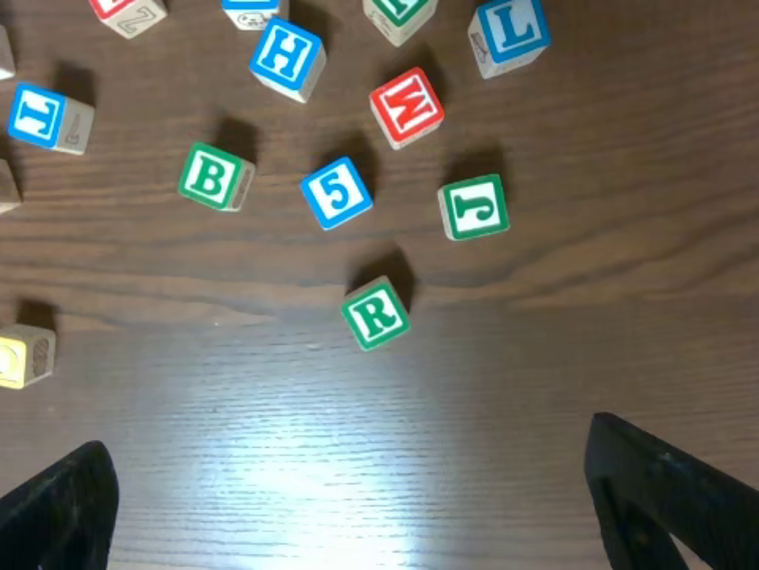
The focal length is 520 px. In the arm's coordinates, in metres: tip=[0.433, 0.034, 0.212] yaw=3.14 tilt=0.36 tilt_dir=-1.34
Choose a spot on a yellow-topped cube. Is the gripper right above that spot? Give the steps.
Yellow-topped cube: pixel (16, 347)
Spot straight below the gripper: (365, 319)
Gap right in the image ≈ -0.209 m
Gap up in the image ≈ -0.021 m
Image right, in the arm's axes = (cos(yaw), sin(yaw)) = (cos(3.14), sin(3.14)) = (-1.000, 0.002)
Image up, in the arm's axes = (-sin(yaw), cos(yaw)) = (-0.002, -1.000)
Move = gap right · image right + gap up · image up = -0.209 · (-1.000, 0.002) + (-0.021) · (-0.002, -1.000) = (0.209, 0.021) m
New position = tip + move = (0.433, 0.034) + (0.209, 0.021) = (0.642, 0.055) m
Length of the move = √(0.209² + 0.021²) = 0.210 m
Lined up (within 0.02 m)? 0.210 ≥ 0.02, so no
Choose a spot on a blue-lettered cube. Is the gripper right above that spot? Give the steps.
Blue-lettered cube: pixel (286, 64)
Spot straight below the gripper: (365, 319)
Gap right in the image ≈ -0.042 m
Gap up in the image ≈ 0.136 m
Image right, in the arm's axes = (cos(yaw), sin(yaw)) = (cos(3.14), sin(3.14)) = (-1.000, 0.002)
Image up, in the arm's axes = (-sin(yaw), cos(yaw)) = (-0.002, -1.000)
Move = gap right · image right + gap up · image up = -0.042 · (-1.000, 0.002) + 0.136 · (-0.002, -1.000) = (0.042, -0.136) m
New position = tip + move = (0.433, 0.034) + (0.042, -0.136) = (0.475, -0.102) m
Length of the move = √(0.042² + (-0.136)²) = 0.142 m
Lined up (within 0.02 m)? 0.142 ≥ 0.02, so no
